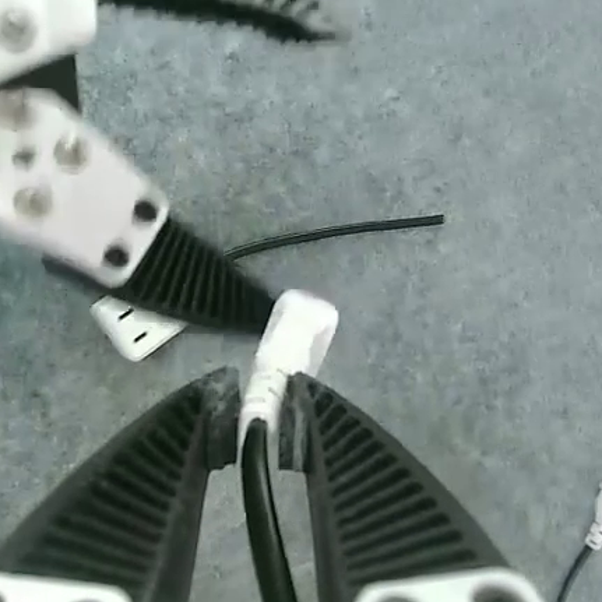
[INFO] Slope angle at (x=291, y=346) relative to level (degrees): 43
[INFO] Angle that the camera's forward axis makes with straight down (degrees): 19
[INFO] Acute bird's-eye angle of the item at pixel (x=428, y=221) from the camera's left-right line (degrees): 10
